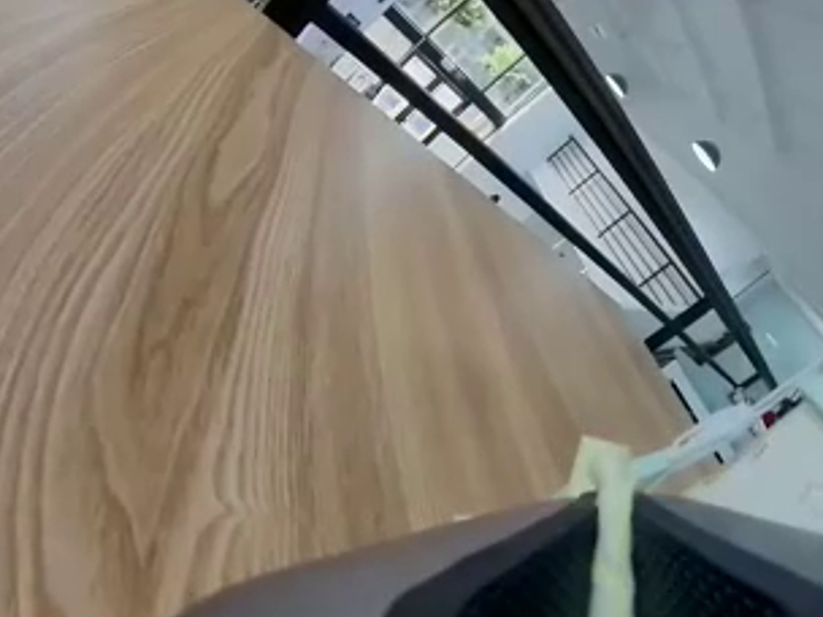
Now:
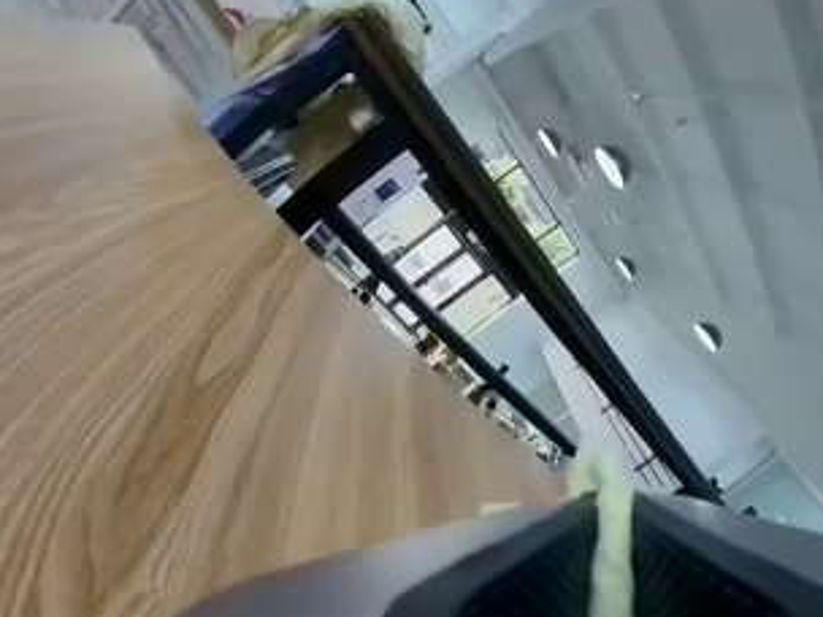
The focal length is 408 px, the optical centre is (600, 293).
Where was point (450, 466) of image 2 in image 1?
[514, 277]
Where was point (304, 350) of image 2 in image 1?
[335, 155]
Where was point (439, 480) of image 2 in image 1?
[509, 292]
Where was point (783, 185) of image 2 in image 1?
out of view
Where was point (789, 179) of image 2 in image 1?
out of view
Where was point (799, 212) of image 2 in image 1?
[810, 24]
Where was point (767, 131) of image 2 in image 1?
out of view
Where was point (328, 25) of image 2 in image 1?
out of view
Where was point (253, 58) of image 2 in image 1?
out of view
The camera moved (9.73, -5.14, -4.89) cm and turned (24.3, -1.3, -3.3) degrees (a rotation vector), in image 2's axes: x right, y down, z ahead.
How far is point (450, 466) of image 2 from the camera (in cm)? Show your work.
In image 1: (514, 277)
Lens distortion: too large to triangulate
Depth ≈ 48.3 cm
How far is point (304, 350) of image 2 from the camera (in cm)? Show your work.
In image 1: (335, 155)
Lens distortion: too large to triangulate
Depth ≈ 35.9 cm
